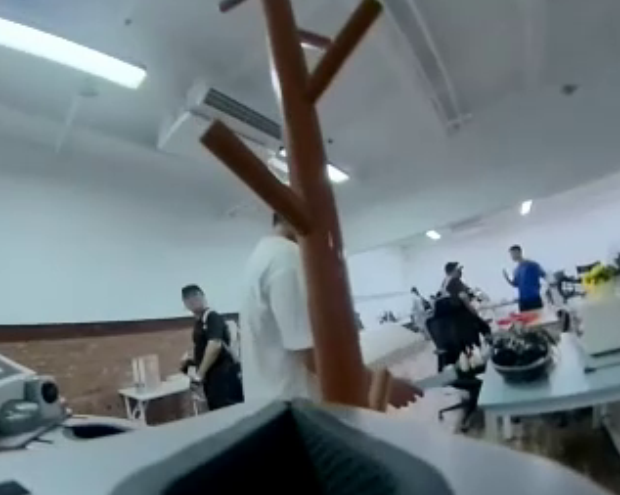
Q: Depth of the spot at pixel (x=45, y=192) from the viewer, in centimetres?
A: 212.5
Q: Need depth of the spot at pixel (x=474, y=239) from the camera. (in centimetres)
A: 599.4
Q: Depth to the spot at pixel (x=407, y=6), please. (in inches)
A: 80.4
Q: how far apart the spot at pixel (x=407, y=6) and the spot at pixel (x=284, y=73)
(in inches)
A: 107.8
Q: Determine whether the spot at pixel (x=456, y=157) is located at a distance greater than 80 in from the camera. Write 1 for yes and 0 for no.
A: 1
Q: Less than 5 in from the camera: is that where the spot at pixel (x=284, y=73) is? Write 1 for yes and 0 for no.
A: 0
